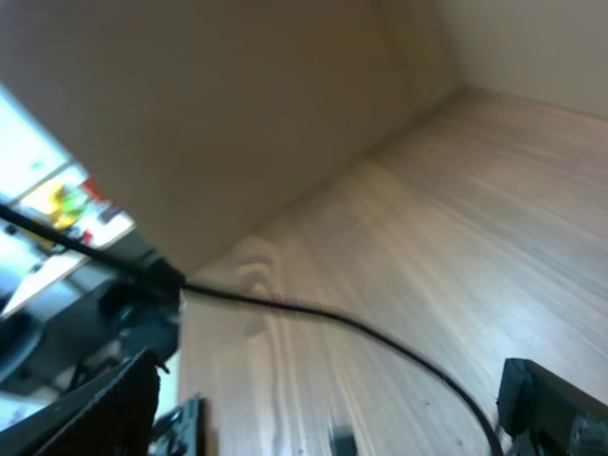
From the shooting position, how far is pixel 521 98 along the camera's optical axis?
0.738 m

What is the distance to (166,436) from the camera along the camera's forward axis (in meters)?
0.571

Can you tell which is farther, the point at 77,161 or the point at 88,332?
the point at 88,332

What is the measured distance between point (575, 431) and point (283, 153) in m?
0.850

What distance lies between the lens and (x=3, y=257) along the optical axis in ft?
7.601

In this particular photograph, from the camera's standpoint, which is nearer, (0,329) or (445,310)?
(445,310)

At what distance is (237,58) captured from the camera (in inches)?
31.06

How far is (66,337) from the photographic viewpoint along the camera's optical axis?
2.558m

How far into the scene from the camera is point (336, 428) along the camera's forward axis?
467 mm

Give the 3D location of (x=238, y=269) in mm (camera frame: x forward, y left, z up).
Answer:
(867, 133, -86)

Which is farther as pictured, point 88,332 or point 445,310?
point 88,332

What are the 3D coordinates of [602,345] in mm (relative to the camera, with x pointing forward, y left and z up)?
(365, -282, -111)

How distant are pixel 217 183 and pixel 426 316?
546 mm

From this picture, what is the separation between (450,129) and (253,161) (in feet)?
1.343

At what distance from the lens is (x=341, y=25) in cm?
80.1

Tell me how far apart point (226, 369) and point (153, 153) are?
0.443 m

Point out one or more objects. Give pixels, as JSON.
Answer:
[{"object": "cable", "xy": [313, 312]}]

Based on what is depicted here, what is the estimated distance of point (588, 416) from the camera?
64mm
